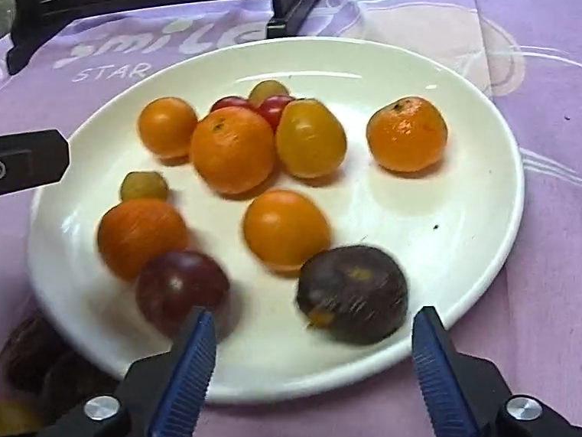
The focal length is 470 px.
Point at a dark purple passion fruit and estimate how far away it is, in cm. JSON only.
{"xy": [352, 295], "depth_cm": 16.8}
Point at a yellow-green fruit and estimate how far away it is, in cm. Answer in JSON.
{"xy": [143, 184], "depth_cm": 23.3}
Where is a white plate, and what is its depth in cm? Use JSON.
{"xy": [474, 244], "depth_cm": 19.7}
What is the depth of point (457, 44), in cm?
32.9
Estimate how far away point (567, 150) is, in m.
0.244
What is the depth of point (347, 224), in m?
0.230
